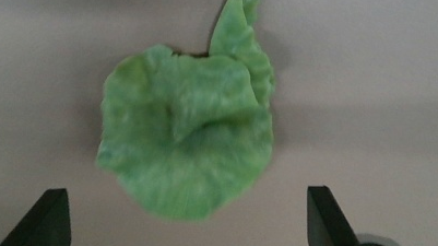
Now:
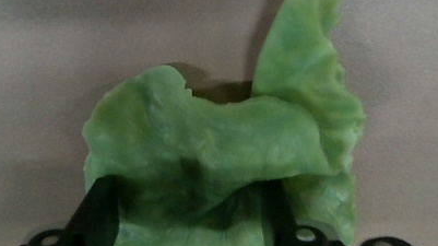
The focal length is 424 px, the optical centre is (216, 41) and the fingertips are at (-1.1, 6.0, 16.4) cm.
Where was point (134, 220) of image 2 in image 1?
[134, 142]
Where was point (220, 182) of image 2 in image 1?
[191, 117]
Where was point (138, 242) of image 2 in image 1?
[134, 155]
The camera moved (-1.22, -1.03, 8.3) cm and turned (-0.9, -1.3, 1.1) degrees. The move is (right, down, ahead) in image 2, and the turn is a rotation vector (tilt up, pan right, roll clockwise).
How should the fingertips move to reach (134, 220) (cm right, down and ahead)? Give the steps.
Same point in image 1: (134, 142)
Lens distortion: small
With the camera's turn undone = (134, 142) rotated by (0.9, 1.3, -1.1) degrees = (146, 136)
Parallax in y = 136 - 220 = -84 px
Pixels from centre = 136 - 41 = 95 px
Depth = (focal length · move down - pixels from centre · move ahead) / parallax = (424 · (-1.03) - 95 · 8.3) / (-84) = (-436.72 - 788.5) / (-84) = -1225.22 / (-84) = 14.6 cm
Right of the camera = (x - centre x) · depth / focal length = (134 - 216) · 14.6 / 424 = -2.8 cm
Down from the camera = (y - centre y) · depth / focal length = (220 - 41) · 14.6 / 424 = 6.2 cm
From the fingertips = (right, down, depth) - fingertips = (-2.8, 6.2, 14.6) - (-1.1, 6.0, 16.4) = (-1.7, 0.2, -1.8) cm
Would the fingertips close on that exact spot? yes
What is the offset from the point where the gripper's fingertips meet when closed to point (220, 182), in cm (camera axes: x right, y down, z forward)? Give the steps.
Same point in image 1: (191, 117)
Lens distortion: small
With the camera's turn undone = (191, 117) rotated by (0.9, 1.3, -1.1) degrees = (202, 110)
Parallax in y = 110 - 182 = -72 px
Pixels from centre = 110 - 41 = 69 px
Depth = (focal length · move down - pixels from centre · move ahead) / parallax = (424 · (-1.03) - 69 · 8.3) / (-72) = (-436.72 - 572.7) / (-72) = -1009.42 / (-72) = 14.0 cm
Right of the camera = (x - centre x) · depth / focal length = (220 - 216) · 14.0 / 424 = 0.1 cm
Down from the camera = (y - centre y) · depth / focal length = (182 - 41) · 14.0 / 424 = 4.7 cm
From the fingertips = (right, down, depth) - fingertips = (0.1, 4.7, 14.0) - (-1.1, 6.0, 16.4) = (1.2, -1.3, -2.4) cm
Would the fingertips close on that exact spot? maybe
